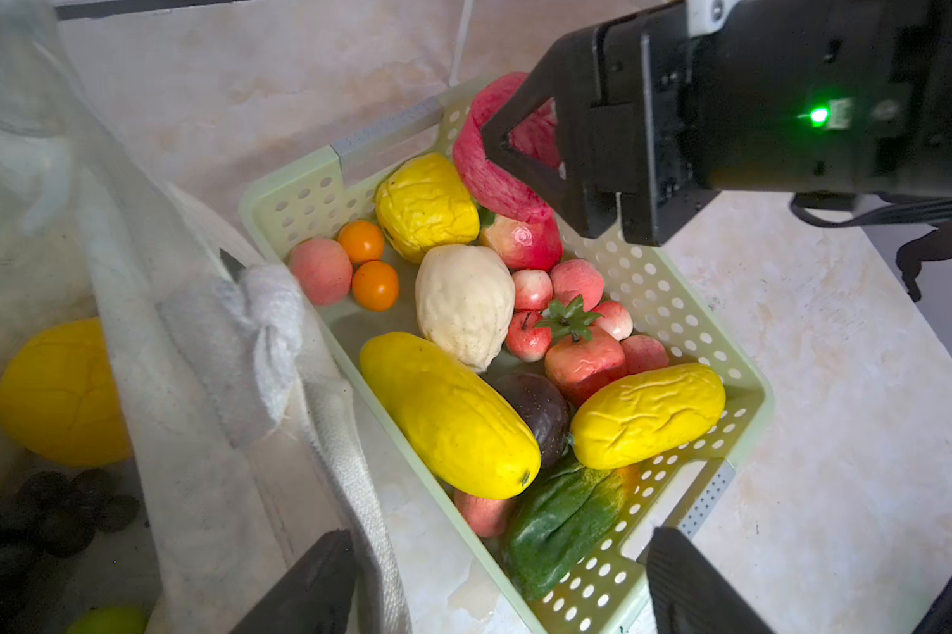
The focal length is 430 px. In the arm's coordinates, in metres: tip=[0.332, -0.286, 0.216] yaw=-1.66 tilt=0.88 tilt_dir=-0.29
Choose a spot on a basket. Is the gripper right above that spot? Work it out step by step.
Basket: at (640, 283)
Spot straight below the gripper: (419, 521)
Offset right in the picture ≈ 0.147 m
Offset up in the picture ≈ 0.151 m
Picture right, in the arm's axes = (cos(yaw), sin(yaw)) = (cos(-1.66), sin(-1.66)) = (-0.089, -0.996)
Picture up, in the arm's axes = (-sin(yaw), cos(yaw)) = (0.996, -0.089)
Move = offset right × picture right + offset up × picture up = 0.147 × (-0.089, -0.996) + 0.151 × (0.996, -0.089) = (0.137, -0.160) m
New position = tip + move = (0.332, -0.286) + (0.137, -0.160) = (0.469, -0.446) m
Distance to move = √(0.137² + (-0.160)²) = 0.211 m
Lined up (within 0.02 m)? 0.211 ≥ 0.02, so no
